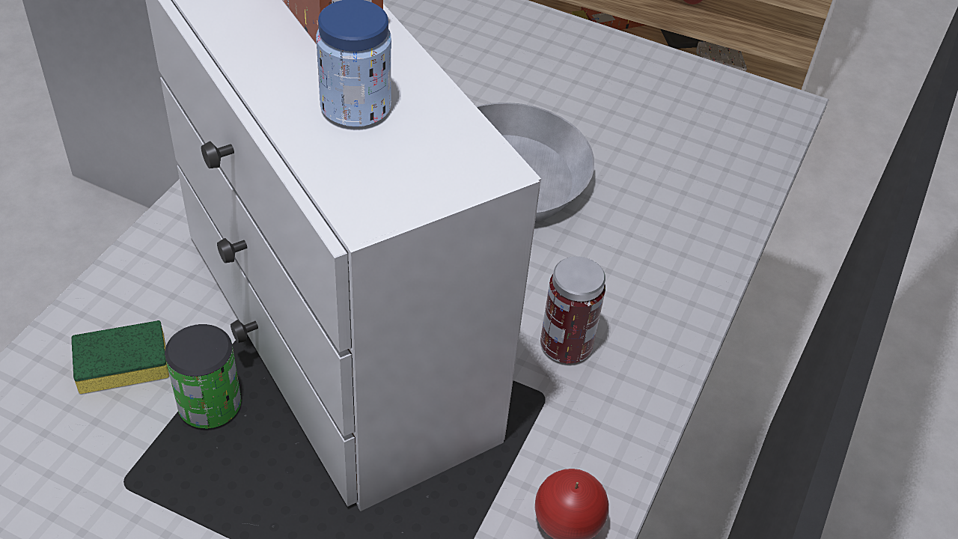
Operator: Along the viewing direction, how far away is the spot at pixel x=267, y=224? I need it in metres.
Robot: Roughly 1.08m.
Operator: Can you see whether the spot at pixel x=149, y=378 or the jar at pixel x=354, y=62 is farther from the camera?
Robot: The spot at pixel x=149, y=378.
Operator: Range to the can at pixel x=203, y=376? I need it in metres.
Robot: Roughly 1.21m.
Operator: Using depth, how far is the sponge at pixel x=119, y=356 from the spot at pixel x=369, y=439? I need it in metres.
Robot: Roughly 0.37m.
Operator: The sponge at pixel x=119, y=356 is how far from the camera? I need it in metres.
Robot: Roughly 1.31m.
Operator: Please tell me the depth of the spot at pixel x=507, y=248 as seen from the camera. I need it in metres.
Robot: Roughly 1.03m.
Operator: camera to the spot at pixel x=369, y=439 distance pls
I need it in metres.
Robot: Roughly 1.13m.
